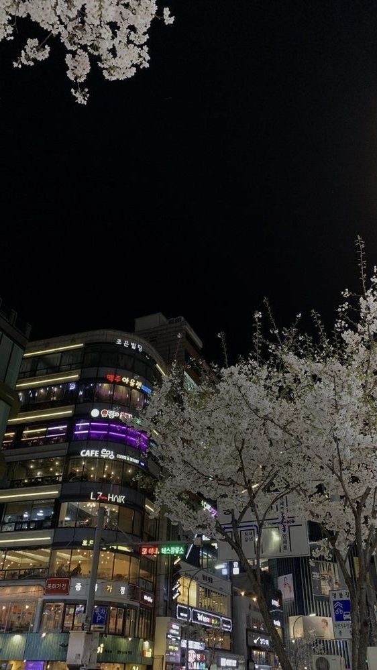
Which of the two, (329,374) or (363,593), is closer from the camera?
(363,593)

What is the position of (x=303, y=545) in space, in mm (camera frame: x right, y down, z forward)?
(3197, 5853, 13383)

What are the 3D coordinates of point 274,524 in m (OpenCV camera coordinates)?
(2.48, 5.47, 13.87)

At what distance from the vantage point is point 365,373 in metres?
10.9

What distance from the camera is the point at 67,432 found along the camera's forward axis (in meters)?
38.7

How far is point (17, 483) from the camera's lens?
125ft

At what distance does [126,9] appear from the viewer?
18.8ft

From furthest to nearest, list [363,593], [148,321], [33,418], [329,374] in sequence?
[148,321] → [33,418] → [329,374] → [363,593]

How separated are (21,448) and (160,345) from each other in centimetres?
2714

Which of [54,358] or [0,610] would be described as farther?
[54,358]

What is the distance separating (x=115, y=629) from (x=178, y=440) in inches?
1015

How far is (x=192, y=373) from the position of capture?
62.2 metres

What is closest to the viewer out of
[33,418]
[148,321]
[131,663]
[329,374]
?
[329,374]

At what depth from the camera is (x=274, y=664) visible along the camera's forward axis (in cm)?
6969

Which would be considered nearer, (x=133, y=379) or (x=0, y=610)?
(x=0, y=610)

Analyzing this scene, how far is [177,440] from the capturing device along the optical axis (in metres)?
13.1

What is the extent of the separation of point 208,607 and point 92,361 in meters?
29.5

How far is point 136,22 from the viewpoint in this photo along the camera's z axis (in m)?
5.77

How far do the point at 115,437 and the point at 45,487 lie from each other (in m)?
6.37

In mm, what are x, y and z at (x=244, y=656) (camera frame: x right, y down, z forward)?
(6425, 36859, 55250)

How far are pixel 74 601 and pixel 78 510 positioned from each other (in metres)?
5.90

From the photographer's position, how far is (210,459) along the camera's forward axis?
12.0 m

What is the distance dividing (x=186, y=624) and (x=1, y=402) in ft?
91.6
